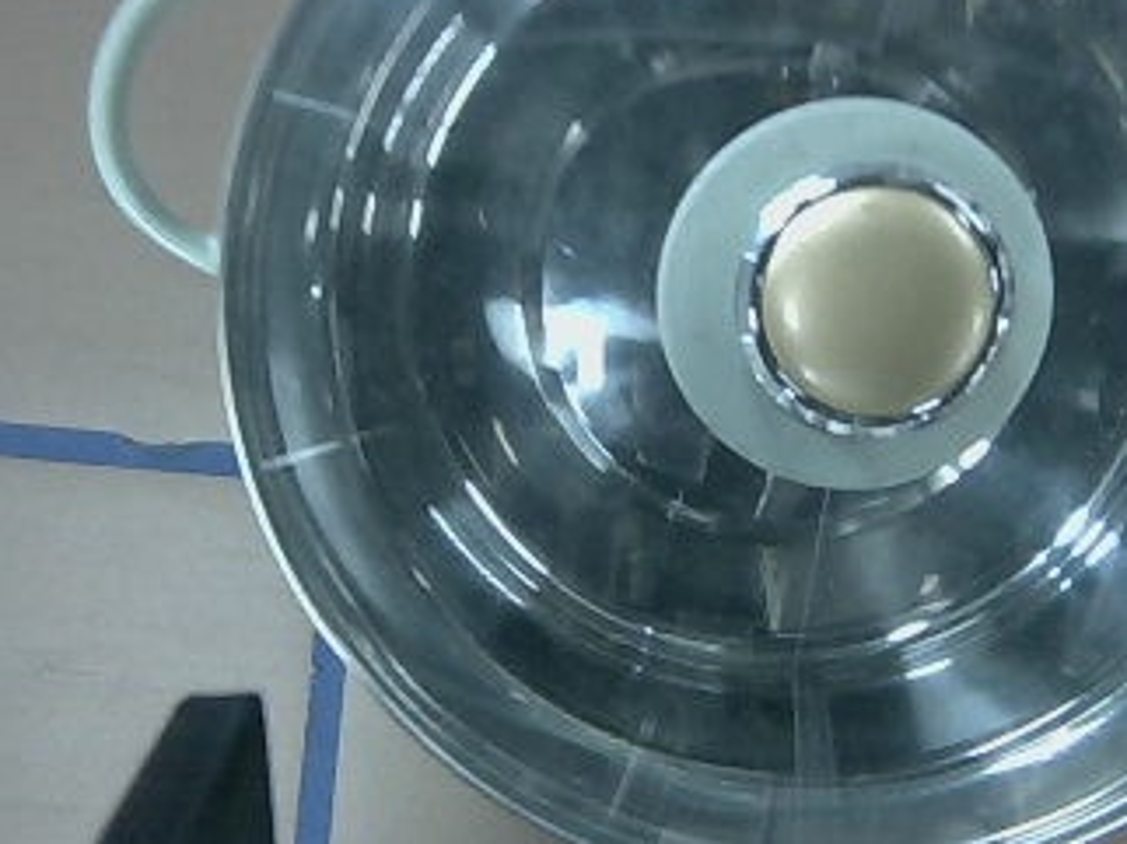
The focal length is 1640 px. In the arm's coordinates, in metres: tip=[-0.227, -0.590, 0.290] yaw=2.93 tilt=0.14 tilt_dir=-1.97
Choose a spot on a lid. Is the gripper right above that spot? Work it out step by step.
Lid: at (838, 204)
Going straight down, the gripper lands at: (676, 408)
Gap right in the picture ≈ 0.021 m
Gap up in the picture ≈ 0.054 m
Picture right, in the arm's axes = (cos(yaw), sin(yaw)) = (cos(2.93), sin(2.93)) = (-0.978, 0.210)
Picture up, in the arm's axes = (-sin(yaw), cos(yaw)) = (-0.210, -0.978)
Move = gap right × picture right + gap up × picture up = 0.021 × (-0.978, 0.210) + 0.054 × (-0.210, -0.978) = (-0.032, -0.048) m
Goal = tip + move = (-0.227, -0.590) + (-0.032, -0.048) = (-0.259, -0.638) m
Distance to move = √((-0.032)² + (-0.048)²) = 0.058 m
Lined up (within 0.02 m)? 0.058 ≥ 0.02, so no
